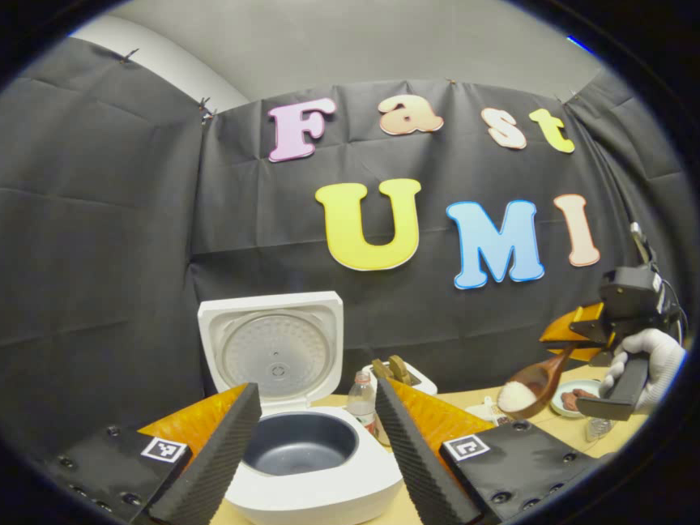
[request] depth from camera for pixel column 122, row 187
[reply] About 55.4 centimetres
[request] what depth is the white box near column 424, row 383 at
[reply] About 50.9 centimetres
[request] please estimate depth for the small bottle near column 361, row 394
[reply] About 48.9 centimetres
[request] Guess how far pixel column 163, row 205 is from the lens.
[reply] About 74.5 centimetres
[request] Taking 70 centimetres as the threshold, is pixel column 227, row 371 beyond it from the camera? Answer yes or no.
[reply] No
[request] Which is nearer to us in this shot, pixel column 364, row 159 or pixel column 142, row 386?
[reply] Pixel column 142, row 386
